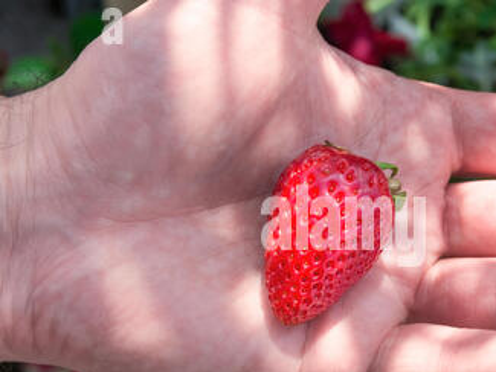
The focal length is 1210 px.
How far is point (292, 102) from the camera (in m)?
0.347
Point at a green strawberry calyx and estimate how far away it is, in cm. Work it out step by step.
Position in the image: (392, 179)
Opposite edges: (325, 141), (406, 197)
Span in the image = sqrt((406 - 325)^2 + (197 - 141)^2) = 98 px
Actual span: about 2.8 cm
Depth = focal length * actual span / span in the image = 1210 * 2.8 / 98 = 34.6 cm
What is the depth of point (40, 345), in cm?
33.3
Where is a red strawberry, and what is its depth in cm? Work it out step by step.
Position in the image: (328, 262)
Opposite edges: (287, 323), (356, 156)
Span in the image = sqrt((356 - 287)^2 + (323 - 156)^2) = 181 px
Actual span: about 5.0 cm
Depth = focal length * actual span / span in the image = 1210 * 5.0 / 181 = 33.4 cm
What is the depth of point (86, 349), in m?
0.328
